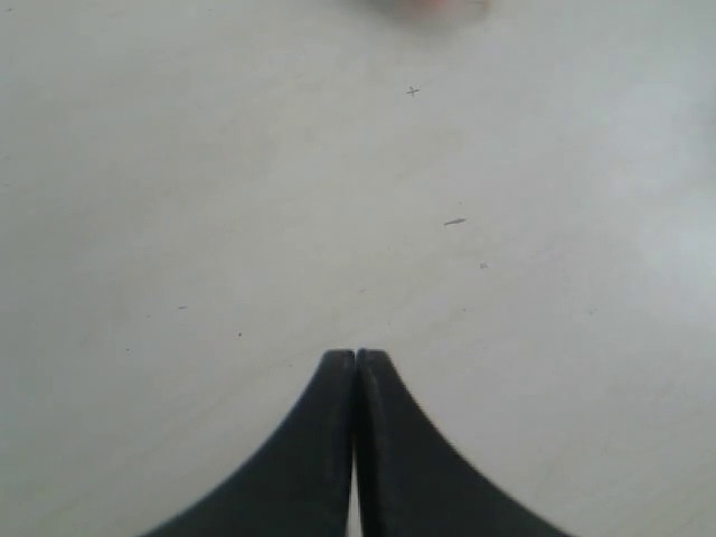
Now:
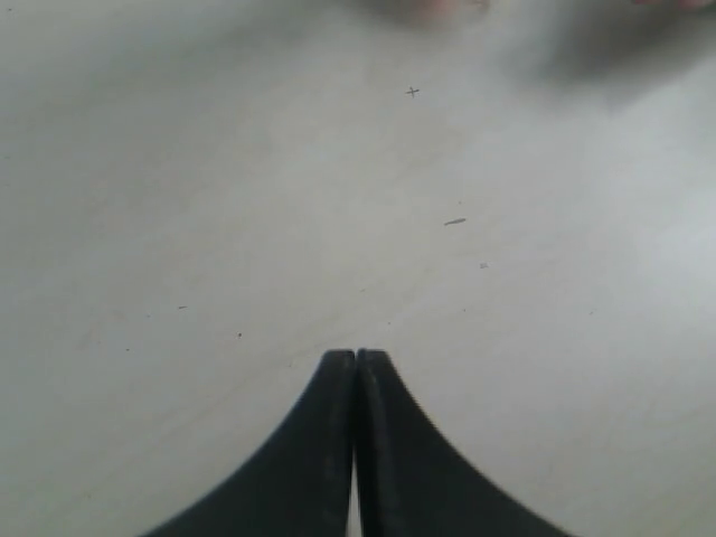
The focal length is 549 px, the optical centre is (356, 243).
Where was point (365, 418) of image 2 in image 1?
on the gripper
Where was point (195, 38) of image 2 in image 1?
[195, 39]
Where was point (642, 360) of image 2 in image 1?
[642, 361]
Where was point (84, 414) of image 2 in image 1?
[85, 414]
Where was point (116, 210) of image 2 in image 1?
[117, 211]
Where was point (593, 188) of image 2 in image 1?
[593, 188]
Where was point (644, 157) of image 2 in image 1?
[645, 156]
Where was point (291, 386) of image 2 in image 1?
[290, 386]
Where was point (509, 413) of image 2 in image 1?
[508, 413]
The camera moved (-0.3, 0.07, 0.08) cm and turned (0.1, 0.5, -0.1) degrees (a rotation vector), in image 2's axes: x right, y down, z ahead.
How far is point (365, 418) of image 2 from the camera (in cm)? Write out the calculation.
Match in image 1: it moves with the camera, so can't triangulate
Depth ≈ 9.2 cm
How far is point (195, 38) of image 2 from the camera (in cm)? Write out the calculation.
Match in image 1: (195, 39)
Lens distortion: small
Corrected for the turn = (195, 39) rotated by (-0.1, -0.5, 0.1) degrees = (190, 39)
Shift in x = 190 - 195 = -5 px, too small to triangulate
Depth ≈ 39.5 cm
